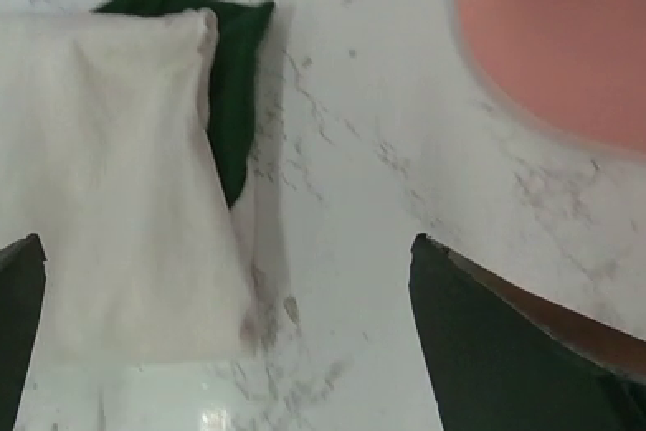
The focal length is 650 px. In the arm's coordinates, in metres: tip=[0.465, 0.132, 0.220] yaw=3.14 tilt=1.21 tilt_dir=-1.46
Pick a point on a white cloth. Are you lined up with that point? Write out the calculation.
White cloth: at (55, 127)
Where the gripper would land, going straight down: (346, 327)
Offset right in the picture ≈ -0.147 m
Offset up in the picture ≈ 0.109 m
Picture right, in the arm's axes = (cos(yaw), sin(yaw)) = (cos(3.14), sin(3.14)) = (-1.000, 0.002)
Picture up, in the arm's axes = (-sin(yaw), cos(yaw)) = (-0.002, -1.000)
Move = offset right × picture right + offset up × picture up = -0.147 × (-1.000, 0.002) + 0.109 × (-0.002, -1.000) = (0.147, -0.109) m
Target = tip + move = (0.465, 0.132) + (0.147, -0.109) = (0.612, 0.023) m
Distance to move = √(0.147² + (-0.109)²) = 0.183 m
Lined up (within 0.02 m)? 0.183 ≥ 0.02, so no
